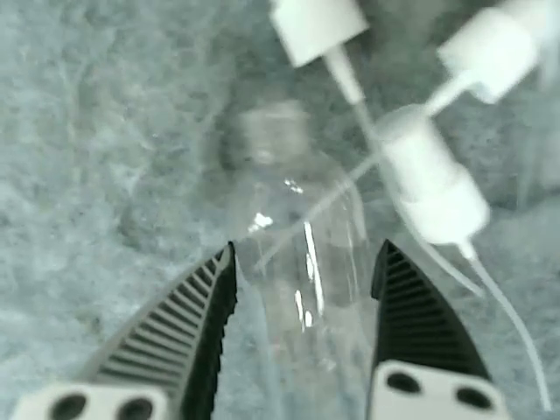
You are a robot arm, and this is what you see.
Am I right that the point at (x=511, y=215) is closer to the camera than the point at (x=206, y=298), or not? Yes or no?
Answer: no
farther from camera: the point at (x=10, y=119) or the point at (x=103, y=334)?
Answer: the point at (x=103, y=334)
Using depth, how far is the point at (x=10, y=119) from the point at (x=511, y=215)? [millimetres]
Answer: approximately 178 millimetres
